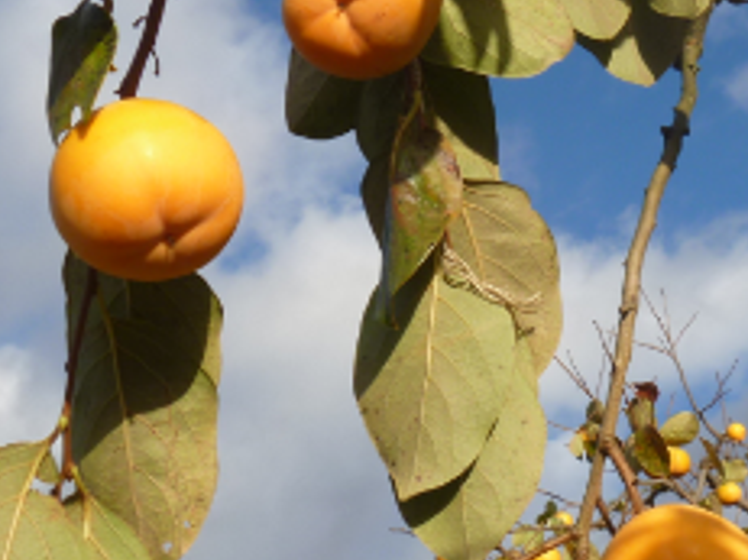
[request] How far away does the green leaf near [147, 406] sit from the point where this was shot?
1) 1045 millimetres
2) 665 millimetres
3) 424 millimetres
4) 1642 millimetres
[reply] 2
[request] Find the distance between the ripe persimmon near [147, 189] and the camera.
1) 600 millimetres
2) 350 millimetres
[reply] 1
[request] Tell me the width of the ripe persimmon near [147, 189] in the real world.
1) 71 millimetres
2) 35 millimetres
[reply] 1
